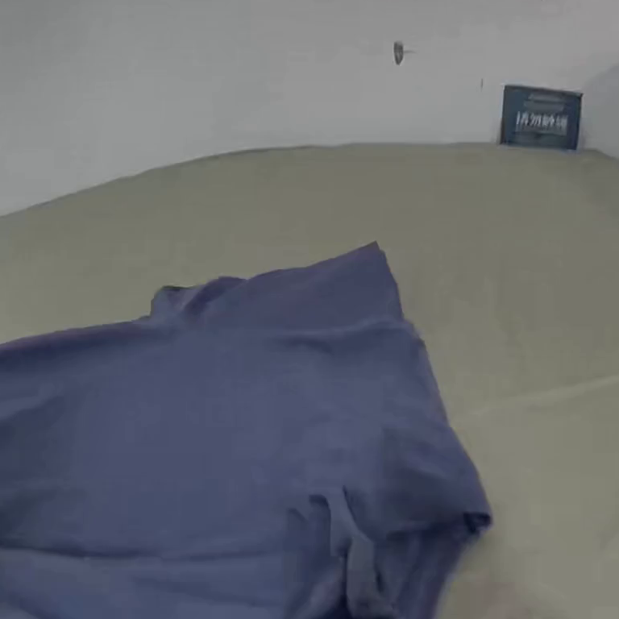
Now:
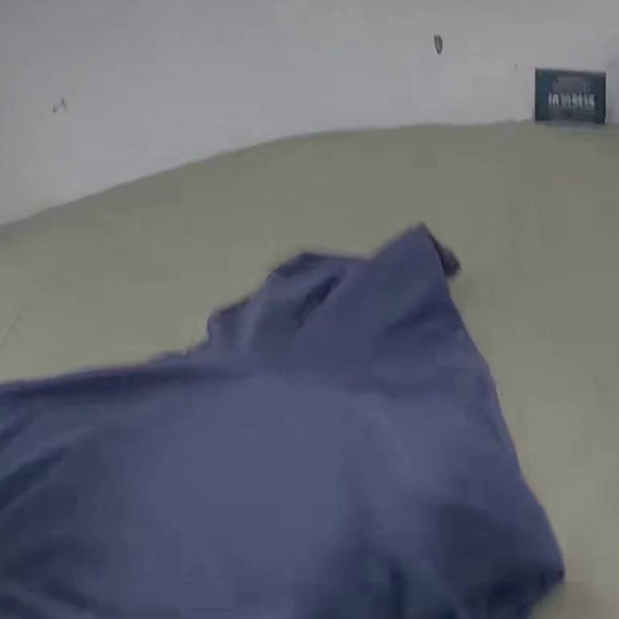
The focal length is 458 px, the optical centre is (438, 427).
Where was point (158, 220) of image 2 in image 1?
[64, 256]
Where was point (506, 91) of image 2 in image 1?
[470, 109]
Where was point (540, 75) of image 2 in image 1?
[509, 93]
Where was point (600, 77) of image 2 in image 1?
[576, 98]
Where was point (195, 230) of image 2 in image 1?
[94, 276]
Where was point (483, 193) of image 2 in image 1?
[432, 238]
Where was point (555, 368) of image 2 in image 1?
[509, 530]
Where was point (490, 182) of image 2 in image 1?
[442, 223]
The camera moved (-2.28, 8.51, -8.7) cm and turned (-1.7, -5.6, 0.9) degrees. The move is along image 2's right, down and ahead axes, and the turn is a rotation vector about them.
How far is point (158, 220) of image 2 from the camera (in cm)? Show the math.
Match in image 1: (64, 256)
Lens distortion: too large to triangulate
Estimated depth ~ 56.5 cm
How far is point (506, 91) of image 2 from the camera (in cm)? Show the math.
Match in image 1: (470, 109)
Lens distortion: too large to triangulate
Estimated depth ~ 87.1 cm
